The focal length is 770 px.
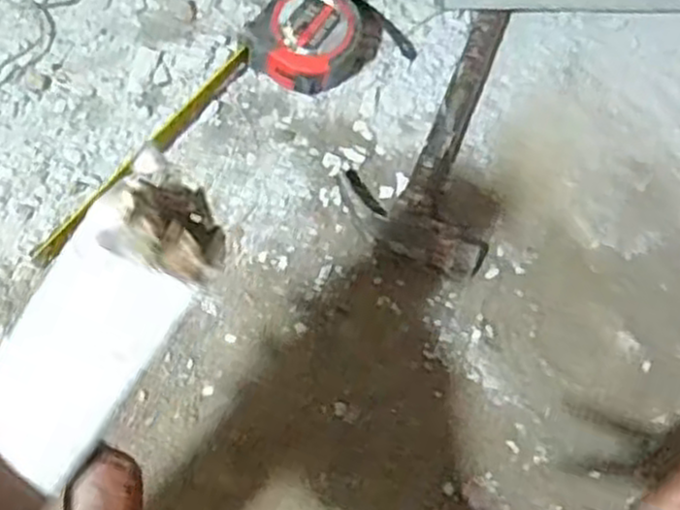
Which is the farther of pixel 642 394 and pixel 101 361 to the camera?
pixel 642 394

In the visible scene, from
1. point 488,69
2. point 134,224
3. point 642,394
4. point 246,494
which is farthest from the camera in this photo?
point 488,69

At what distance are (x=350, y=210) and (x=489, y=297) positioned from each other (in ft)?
0.364

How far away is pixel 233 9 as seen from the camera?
2.020 ft

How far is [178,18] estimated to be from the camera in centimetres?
60.7

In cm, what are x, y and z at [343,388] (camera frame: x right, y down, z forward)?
(0.1, 8.6, 51.0)

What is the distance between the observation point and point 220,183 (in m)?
0.555

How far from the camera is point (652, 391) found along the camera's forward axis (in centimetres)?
54.2

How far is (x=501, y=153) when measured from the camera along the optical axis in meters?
0.591

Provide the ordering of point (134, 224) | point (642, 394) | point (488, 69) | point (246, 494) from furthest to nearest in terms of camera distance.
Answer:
point (488, 69), point (642, 394), point (246, 494), point (134, 224)

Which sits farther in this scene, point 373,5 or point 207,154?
point 373,5

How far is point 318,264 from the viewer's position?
0.543 metres

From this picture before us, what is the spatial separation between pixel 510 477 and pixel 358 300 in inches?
5.73

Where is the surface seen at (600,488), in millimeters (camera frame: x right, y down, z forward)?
(160, 144, 510)

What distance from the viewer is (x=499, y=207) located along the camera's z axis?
0.574 m

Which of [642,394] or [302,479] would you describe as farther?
[642,394]

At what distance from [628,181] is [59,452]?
49.3 centimetres

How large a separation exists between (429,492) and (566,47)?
1.177ft

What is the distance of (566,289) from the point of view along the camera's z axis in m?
0.560

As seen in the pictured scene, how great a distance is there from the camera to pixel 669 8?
0.633 metres

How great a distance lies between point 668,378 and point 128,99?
0.428m

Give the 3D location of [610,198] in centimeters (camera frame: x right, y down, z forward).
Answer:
(19.3, -4.2, 58.6)

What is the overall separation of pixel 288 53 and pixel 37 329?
0.393m
